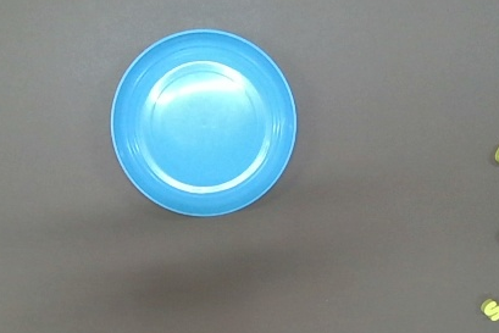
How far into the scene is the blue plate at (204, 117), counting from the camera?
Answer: about 20.4 inches
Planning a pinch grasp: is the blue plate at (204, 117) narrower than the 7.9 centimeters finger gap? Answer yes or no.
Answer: no
